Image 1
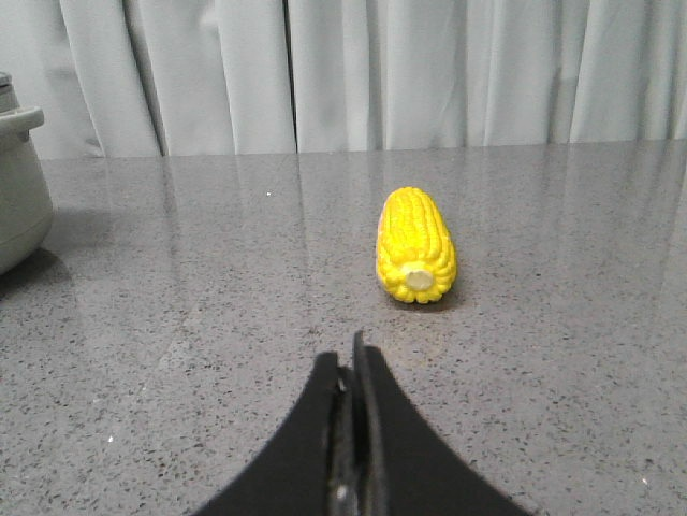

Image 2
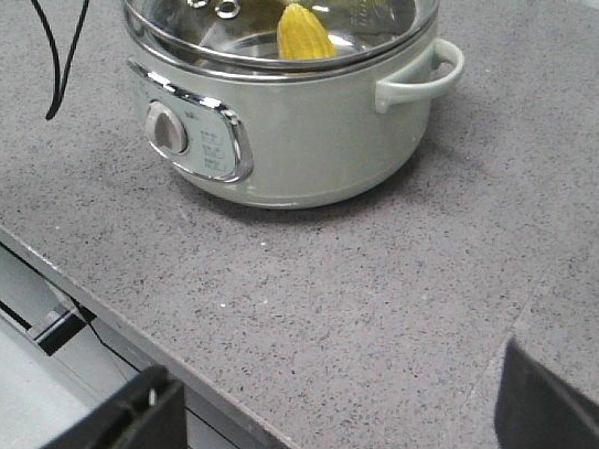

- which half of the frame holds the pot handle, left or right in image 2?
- right
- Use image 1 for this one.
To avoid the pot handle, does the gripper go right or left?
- right
